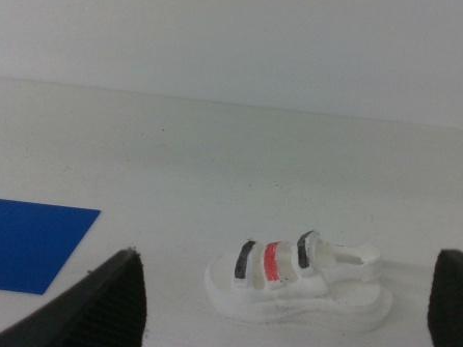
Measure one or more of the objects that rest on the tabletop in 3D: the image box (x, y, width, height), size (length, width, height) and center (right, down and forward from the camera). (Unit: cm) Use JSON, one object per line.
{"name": "white shoe", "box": [205, 231, 187, 100], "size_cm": [12.8, 4.4, 5.2], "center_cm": [4.7, 6.9, 31.8]}

